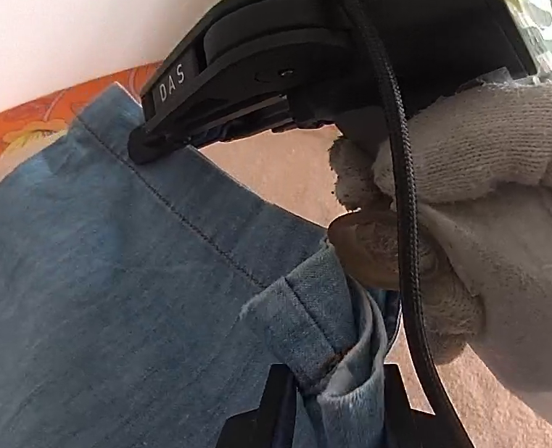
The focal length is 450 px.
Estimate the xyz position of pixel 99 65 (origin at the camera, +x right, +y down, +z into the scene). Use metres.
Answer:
(-0.217, -0.193, 0.491)

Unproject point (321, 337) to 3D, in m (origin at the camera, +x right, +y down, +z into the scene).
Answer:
(0.012, 0.029, 0.112)

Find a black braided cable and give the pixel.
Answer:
(409, 187)

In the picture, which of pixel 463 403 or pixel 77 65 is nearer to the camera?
pixel 463 403

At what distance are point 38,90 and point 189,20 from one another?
0.219 meters

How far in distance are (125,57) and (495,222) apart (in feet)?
1.699

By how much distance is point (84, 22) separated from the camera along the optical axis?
438 mm

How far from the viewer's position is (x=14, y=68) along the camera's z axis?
15.93 inches

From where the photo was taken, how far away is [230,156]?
0.376m

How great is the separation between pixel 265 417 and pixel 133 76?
480mm

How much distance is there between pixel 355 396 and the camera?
0.312 feet

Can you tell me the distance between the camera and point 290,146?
40.4 cm

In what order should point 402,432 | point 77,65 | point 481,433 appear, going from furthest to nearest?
1. point 77,65
2. point 481,433
3. point 402,432

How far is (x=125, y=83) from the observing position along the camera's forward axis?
0.472 metres

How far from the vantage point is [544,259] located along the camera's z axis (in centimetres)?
10.1

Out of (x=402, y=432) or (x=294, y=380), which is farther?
(x=294, y=380)

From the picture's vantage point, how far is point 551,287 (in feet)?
0.327

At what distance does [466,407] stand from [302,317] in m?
0.170
